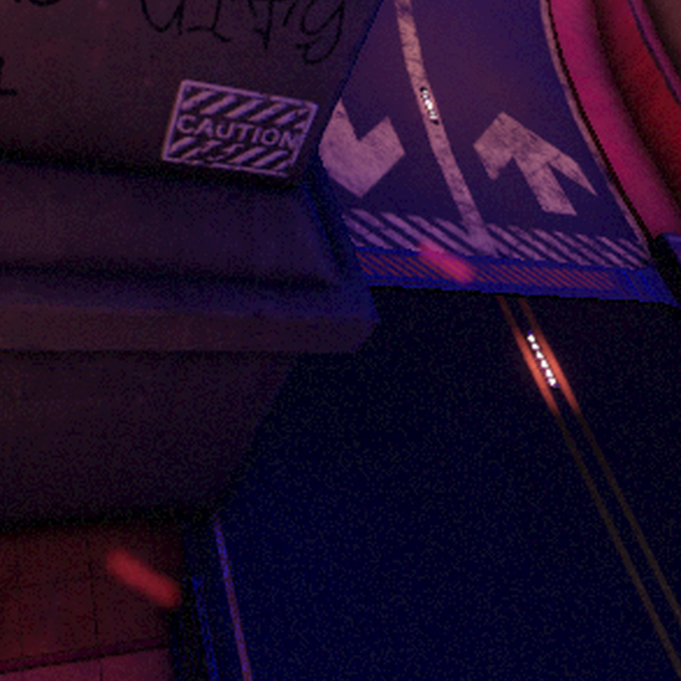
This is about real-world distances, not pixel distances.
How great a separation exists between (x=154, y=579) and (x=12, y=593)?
1414mm

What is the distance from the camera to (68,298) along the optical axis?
15.5 feet

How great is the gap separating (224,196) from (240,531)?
484cm

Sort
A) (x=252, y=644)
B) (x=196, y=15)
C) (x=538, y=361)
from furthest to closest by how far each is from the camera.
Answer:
1. (x=538, y=361)
2. (x=252, y=644)
3. (x=196, y=15)

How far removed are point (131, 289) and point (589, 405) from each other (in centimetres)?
964

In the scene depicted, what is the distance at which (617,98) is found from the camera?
20743mm

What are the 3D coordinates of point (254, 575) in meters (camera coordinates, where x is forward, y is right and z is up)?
(8.44, -1.01, -2.75)

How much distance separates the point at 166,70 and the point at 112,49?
1.05 ft

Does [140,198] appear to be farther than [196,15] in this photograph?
Yes

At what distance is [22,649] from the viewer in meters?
6.84

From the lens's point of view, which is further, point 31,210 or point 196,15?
point 31,210

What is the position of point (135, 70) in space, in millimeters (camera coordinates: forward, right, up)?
(4330, -1174, 1519)

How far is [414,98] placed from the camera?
16797 mm

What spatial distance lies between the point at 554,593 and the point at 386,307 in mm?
5031

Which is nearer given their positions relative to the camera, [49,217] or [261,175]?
[49,217]

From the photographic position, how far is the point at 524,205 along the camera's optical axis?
15.8 metres

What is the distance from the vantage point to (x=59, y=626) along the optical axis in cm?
709

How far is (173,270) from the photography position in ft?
16.8

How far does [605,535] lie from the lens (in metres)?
11.0

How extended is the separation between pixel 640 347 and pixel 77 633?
37.0 feet

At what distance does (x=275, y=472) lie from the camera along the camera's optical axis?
9.42m

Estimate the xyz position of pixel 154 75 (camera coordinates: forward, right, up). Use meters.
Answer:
(4.39, -1.08, 1.51)

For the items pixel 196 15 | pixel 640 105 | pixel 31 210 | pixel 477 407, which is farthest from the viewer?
pixel 640 105
